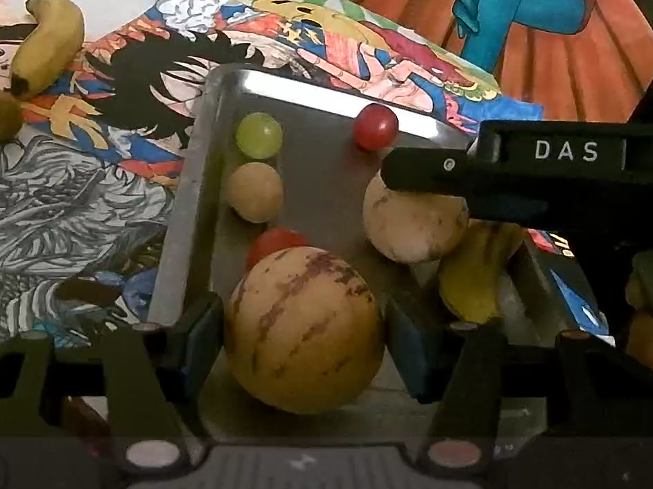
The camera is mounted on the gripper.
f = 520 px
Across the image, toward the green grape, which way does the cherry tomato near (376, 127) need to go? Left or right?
left
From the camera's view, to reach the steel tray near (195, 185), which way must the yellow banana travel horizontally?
left
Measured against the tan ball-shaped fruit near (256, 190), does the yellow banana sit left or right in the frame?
right
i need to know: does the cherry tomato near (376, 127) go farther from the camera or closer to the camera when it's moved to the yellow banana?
closer
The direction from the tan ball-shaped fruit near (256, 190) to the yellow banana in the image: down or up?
down
